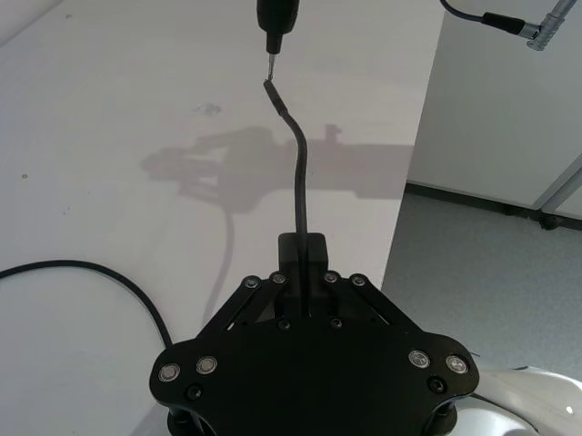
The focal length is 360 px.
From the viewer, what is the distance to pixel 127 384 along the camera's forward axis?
0.722ft

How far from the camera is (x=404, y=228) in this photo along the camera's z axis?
1300 millimetres

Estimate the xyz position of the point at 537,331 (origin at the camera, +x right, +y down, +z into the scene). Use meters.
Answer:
(0.768, 0.347, 1.098)

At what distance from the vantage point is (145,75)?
439mm

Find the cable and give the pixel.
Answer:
(298, 173)

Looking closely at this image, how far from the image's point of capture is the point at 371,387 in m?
0.10

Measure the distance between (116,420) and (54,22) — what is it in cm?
53.0

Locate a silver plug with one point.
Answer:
(518,26)

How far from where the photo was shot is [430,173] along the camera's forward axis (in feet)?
4.27

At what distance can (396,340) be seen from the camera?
113mm

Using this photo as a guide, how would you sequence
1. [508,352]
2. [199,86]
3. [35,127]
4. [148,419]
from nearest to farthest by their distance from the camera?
[148,419] < [35,127] < [199,86] < [508,352]

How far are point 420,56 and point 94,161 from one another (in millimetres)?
440

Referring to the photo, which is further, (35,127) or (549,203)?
(549,203)

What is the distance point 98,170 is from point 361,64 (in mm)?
354

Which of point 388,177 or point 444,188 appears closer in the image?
point 388,177

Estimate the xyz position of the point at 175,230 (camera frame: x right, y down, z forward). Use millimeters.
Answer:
(-96, 9, 298)

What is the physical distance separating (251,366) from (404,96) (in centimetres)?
42.0

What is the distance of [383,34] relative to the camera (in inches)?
20.89

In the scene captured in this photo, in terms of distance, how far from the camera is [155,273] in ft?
0.89
